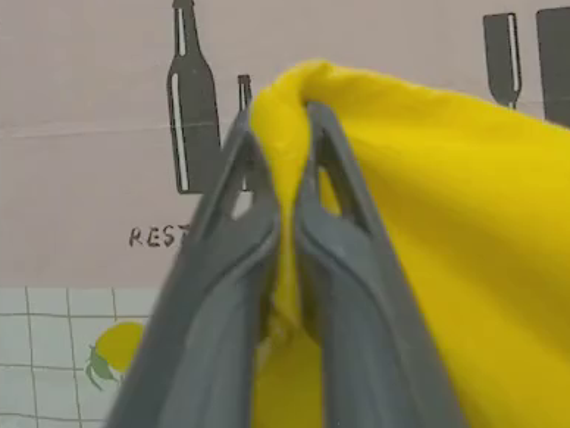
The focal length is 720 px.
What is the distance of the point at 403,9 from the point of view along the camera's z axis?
603 millimetres

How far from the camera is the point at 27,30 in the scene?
0.681 metres

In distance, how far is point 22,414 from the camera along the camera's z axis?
29.88 inches

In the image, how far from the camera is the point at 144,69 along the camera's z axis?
2.159ft

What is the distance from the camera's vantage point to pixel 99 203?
27.26 inches

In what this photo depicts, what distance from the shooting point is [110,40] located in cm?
66.2

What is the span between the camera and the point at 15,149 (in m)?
0.707

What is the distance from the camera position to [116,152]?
67.8cm

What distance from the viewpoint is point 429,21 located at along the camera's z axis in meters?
0.600
